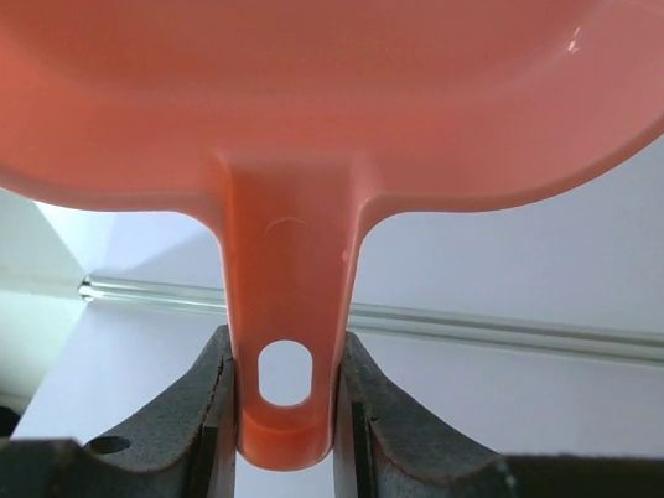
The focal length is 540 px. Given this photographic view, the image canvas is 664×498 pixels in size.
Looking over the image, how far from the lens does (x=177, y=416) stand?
8.1 centimetres

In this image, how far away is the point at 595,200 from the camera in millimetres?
534

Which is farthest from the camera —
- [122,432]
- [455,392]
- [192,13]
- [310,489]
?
[455,392]

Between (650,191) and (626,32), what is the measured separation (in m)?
0.477

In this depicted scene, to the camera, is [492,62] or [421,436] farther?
[492,62]

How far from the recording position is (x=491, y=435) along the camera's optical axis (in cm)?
64.0

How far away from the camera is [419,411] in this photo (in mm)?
89

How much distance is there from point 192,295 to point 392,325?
0.962ft

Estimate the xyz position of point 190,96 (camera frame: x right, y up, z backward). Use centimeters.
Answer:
(-2.8, 3.0, -10.6)

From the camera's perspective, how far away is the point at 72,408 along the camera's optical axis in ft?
2.279

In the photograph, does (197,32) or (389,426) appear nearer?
(389,426)

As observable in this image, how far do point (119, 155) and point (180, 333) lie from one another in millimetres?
699

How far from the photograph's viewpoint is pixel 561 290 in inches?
25.39

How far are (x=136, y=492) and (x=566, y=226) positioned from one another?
0.585 meters

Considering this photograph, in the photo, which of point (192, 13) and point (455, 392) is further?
point (455, 392)

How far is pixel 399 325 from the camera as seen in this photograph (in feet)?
2.426

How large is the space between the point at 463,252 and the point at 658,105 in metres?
0.550

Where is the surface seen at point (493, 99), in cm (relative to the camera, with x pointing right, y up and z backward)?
(3.2, 2.9, -10.9)

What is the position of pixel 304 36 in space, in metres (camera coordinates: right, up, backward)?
(-0.006, 0.041, -0.104)

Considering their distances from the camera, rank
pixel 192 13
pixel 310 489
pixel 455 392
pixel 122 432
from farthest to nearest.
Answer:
pixel 455 392 > pixel 310 489 > pixel 192 13 > pixel 122 432

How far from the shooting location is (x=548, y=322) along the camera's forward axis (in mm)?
698

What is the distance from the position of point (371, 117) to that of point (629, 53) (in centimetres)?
4.7

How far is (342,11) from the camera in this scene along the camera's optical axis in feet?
0.340
